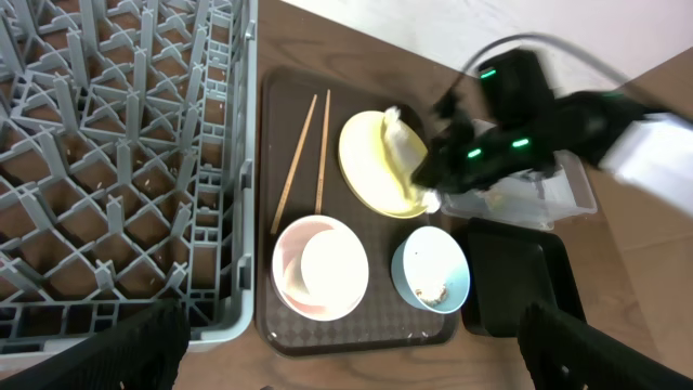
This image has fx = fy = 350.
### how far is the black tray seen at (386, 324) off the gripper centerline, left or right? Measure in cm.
4.9 right

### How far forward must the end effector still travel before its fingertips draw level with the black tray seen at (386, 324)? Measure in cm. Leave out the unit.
27.2

